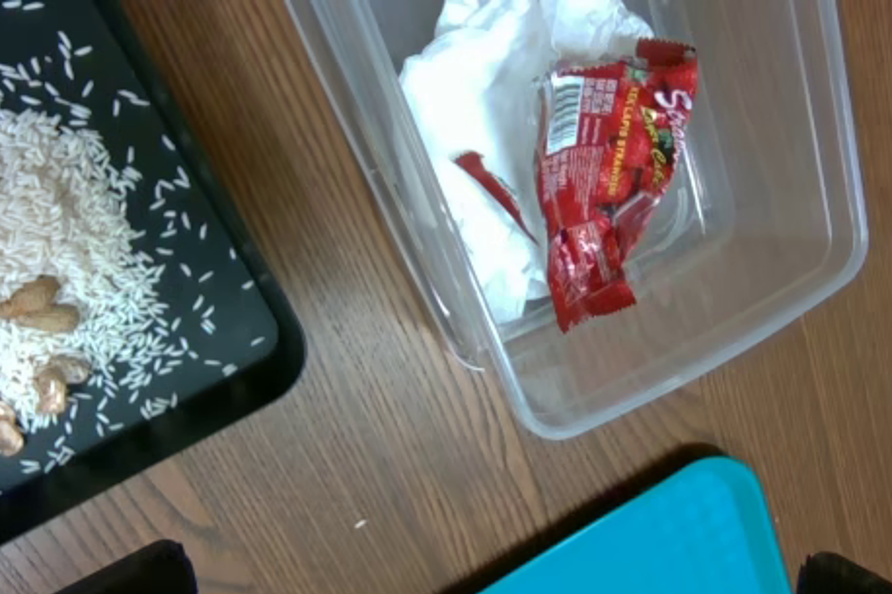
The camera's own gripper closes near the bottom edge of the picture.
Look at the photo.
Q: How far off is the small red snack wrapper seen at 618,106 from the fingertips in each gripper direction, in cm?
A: Right by 5.1cm; up by 4.9cm; forward by 21.6cm
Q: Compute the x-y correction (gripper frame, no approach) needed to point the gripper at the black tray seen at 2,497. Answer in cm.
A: Left by 21.7cm; down by 10.6cm
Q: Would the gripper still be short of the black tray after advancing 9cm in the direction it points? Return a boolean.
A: True
